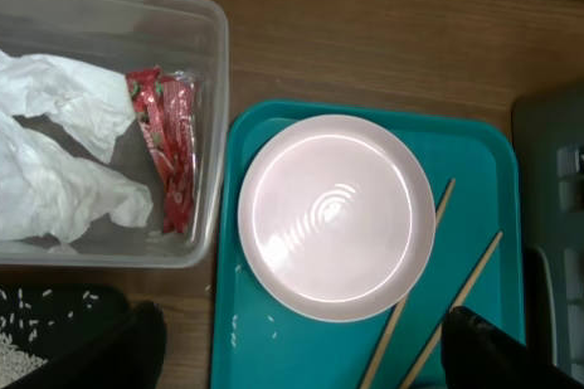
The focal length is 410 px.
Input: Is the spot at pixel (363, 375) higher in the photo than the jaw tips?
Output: No.
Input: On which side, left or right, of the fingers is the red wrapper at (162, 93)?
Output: Going by the photo, left.
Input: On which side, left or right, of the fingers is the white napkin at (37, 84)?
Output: Going by the photo, left.
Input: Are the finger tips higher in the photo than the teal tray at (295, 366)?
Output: Yes.
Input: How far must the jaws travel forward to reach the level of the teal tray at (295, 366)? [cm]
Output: 17.9 centimeters in the pointing direction.
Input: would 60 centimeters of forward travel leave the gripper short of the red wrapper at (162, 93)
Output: No.
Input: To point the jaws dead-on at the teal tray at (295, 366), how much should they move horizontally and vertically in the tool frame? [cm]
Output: It's 0.9 centimeters to the left and 23.5 centimeters down.
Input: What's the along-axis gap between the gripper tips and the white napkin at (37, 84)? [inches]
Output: Still 9.5 inches.
